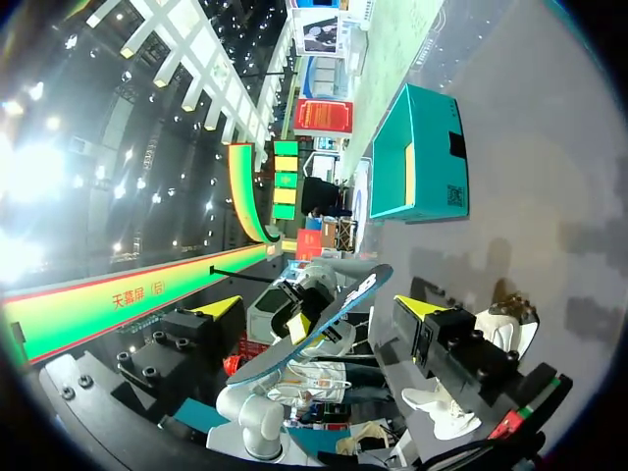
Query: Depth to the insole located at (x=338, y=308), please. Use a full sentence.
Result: The distance between the lens and the insole located at (x=338, y=308) is 21 cm.
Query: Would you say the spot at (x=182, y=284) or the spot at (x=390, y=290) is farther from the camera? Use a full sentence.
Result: Comparing the spot at (x=390, y=290) and the spot at (x=182, y=284), the more distant object is the spot at (x=182, y=284).
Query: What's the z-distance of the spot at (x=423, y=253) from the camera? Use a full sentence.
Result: The spot at (x=423, y=253) has a depth from the camera of 56 cm.
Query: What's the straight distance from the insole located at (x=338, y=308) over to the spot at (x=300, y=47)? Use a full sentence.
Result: Taking depth into account, the insole located at (x=338, y=308) and the spot at (x=300, y=47) are 807 cm apart.
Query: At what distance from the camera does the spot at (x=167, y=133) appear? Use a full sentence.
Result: The camera sees the spot at (x=167, y=133) at a depth of 439 cm.
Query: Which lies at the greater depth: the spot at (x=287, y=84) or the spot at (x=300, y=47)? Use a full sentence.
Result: Between the spot at (x=287, y=84) and the spot at (x=300, y=47), the more distant from the lens is the spot at (x=287, y=84).
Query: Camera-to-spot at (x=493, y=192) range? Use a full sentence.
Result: The camera is separated from the spot at (x=493, y=192) by 28 cm.
